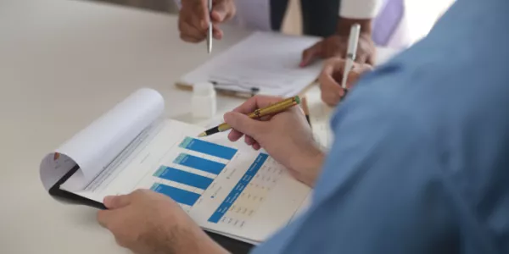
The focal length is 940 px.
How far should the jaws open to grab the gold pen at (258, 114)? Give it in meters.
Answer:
roughly 0.01 meters
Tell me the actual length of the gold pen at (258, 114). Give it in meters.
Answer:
It measures roughly 0.14 meters.
